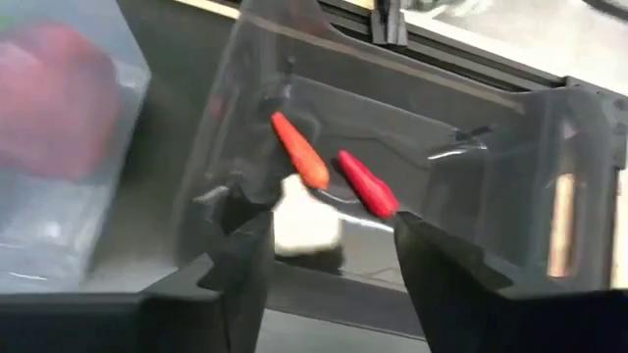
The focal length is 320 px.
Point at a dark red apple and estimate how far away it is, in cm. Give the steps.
Pixel: (60, 99)
Edges: (59, 25), (59, 177)
Apparent size = 177 − 25 = 152 px
Real size ≈ 7.2 cm
Depth = focal length × real size / apparent size = 320 × 7.2 / 152 = 15.2 cm
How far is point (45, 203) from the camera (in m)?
0.188
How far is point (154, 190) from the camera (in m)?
0.201
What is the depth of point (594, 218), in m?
0.233
